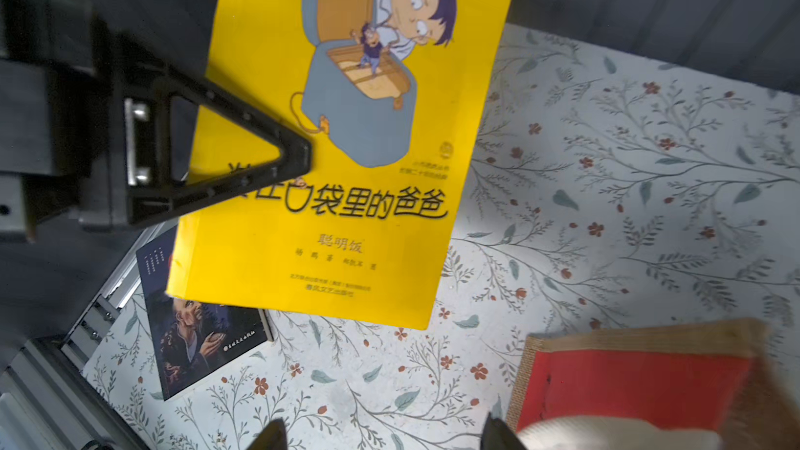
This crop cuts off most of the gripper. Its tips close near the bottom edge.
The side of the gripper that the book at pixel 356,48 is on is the left.
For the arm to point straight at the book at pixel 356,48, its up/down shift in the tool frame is 3.9 inches up.
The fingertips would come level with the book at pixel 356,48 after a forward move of 4.7 inches.
